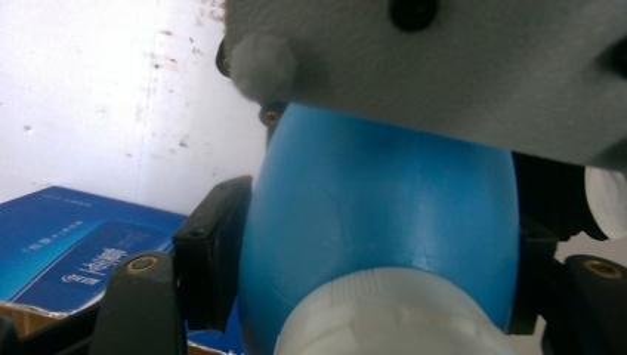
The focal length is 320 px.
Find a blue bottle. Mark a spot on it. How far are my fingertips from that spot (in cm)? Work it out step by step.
Where the fingertips would meet: pixel (341, 198), depth ≈ 11.4 cm
Blue bottle: pixel (379, 195), depth ≈ 6.8 cm
Ahead = object depth - fingertip depth = 6.8 - 11.4 = -4.6 cm
Right of the fingertips ≈ 0.4 cm
Down from the fingertips ≈ -0.4 cm
Straight-line distance = √(ahead² + right² + down²) = √((-4.6)² + 0.4² + (-0.4)²) = 4.6 cm
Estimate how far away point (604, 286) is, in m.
0.066
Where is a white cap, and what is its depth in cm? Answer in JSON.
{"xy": [388, 309], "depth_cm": 5.5}
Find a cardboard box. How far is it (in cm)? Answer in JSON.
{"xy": [73, 231], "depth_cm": 26.6}
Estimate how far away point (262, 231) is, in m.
0.076
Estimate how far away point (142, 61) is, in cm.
30.2
